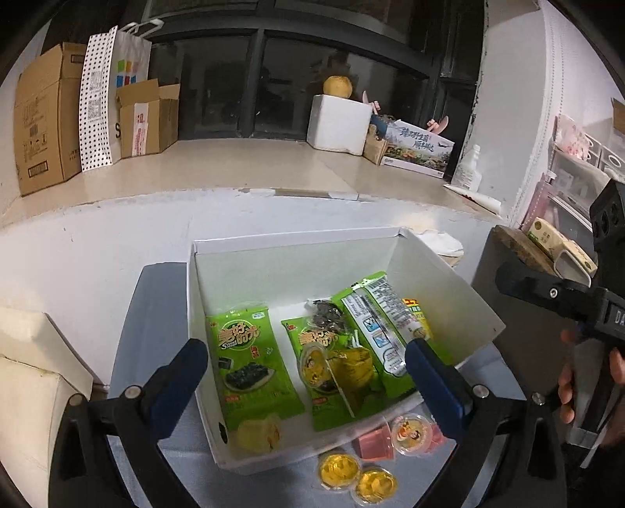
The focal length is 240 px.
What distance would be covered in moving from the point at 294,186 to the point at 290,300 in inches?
6.99

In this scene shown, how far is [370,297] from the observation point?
0.275m

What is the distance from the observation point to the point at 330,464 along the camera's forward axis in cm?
15.7

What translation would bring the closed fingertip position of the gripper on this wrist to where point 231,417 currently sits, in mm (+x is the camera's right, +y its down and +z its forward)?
(-72, 104, 56)

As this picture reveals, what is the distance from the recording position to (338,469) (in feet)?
0.501

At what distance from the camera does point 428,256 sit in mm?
290

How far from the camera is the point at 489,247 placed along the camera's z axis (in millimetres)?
581

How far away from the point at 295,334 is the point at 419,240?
0.205 m

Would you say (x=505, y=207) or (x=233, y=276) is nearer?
(x=233, y=276)

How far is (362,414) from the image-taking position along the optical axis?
0.207m

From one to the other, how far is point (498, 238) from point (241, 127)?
89.0 cm

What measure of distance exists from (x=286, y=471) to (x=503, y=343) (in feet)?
4.278

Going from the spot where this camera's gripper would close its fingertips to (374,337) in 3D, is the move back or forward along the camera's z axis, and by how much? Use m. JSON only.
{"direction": "forward", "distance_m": 0.114}

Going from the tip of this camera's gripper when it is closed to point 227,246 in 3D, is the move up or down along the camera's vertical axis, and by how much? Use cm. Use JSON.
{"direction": "up", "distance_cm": 5.9}

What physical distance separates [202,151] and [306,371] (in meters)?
0.563

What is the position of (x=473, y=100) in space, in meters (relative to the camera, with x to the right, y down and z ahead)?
(0.598, -0.613, 0.545)

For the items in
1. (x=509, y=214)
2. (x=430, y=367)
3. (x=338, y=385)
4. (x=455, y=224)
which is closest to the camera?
(x=430, y=367)

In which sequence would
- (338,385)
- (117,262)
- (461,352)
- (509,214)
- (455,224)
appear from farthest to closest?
(509,214)
(455,224)
(117,262)
(461,352)
(338,385)

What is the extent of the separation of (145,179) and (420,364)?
0.470 metres

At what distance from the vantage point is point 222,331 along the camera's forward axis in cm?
25.8

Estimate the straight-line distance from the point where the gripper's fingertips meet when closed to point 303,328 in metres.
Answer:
0.158

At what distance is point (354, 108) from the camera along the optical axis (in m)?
0.589

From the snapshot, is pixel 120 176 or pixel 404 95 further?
pixel 404 95

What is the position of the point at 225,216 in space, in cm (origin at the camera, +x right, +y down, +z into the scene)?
(-12.5, -8.2, 34.4)

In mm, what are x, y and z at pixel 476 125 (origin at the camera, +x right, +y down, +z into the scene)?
(579, -496, 559)

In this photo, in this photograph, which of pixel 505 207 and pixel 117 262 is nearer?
pixel 117 262

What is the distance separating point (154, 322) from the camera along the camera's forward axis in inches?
10.55
